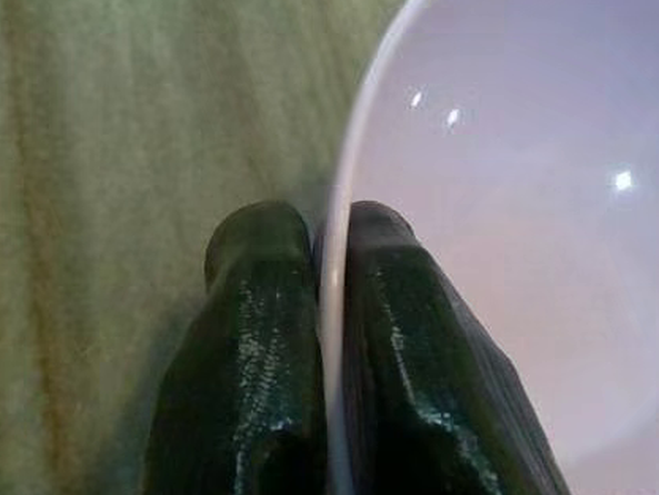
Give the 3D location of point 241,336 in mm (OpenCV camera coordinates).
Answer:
(-9, 9, 63)

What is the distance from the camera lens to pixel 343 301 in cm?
7.7

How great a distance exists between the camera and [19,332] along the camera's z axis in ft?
0.342

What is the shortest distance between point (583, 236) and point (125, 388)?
0.100 meters

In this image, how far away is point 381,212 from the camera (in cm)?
8.3

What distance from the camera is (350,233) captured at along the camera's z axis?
80 mm

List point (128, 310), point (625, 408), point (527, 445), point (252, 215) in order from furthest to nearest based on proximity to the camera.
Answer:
point (625, 408)
point (128, 310)
point (252, 215)
point (527, 445)

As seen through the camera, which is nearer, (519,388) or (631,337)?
(519,388)

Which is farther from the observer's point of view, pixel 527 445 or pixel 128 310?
pixel 128 310

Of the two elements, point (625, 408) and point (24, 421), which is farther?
point (625, 408)

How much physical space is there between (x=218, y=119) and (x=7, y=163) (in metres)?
0.045

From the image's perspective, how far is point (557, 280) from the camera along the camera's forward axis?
0.140m

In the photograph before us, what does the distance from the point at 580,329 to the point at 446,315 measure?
0.275 feet

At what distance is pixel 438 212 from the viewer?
0.133 meters

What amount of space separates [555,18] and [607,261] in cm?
5.5

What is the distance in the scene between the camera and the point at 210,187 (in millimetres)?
132

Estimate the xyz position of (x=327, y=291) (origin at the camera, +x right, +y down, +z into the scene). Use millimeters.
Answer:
(0, 5, 76)

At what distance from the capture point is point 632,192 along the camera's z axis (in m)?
0.145

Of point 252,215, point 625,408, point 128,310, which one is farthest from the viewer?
point 625,408

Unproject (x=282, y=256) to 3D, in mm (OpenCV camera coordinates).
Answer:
(-5, 1, 73)

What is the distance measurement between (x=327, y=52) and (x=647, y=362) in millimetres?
102

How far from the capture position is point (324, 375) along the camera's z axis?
0.068 meters

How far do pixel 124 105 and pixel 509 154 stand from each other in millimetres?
81
